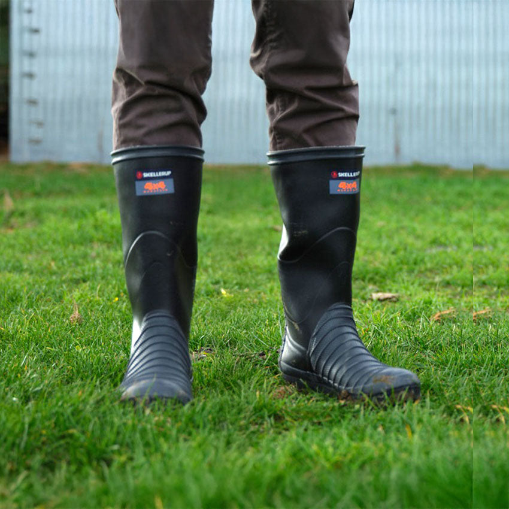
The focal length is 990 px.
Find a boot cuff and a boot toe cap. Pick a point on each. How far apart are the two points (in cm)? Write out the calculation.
Boot cuff: at (315, 154), depth ≈ 154.1 cm
Boot toe cap: at (155, 390), depth ≈ 138.3 cm
Gap in the image plane ≈ 41.6 cm
Depth gap = 154.1 - 138.3 = 15.8 cm
Total distance = sqrt(gap in the image plane^2 + depth gap^2) = sqrt(41.6^2 + 15.8^2) = 44.5 cm
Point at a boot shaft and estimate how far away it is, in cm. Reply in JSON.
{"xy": [315, 231], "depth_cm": 155.8}
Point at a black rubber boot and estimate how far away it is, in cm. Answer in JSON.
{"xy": [158, 263], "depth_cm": 151.1}
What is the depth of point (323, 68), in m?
1.51
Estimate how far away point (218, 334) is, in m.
1.81
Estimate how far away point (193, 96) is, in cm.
149.2
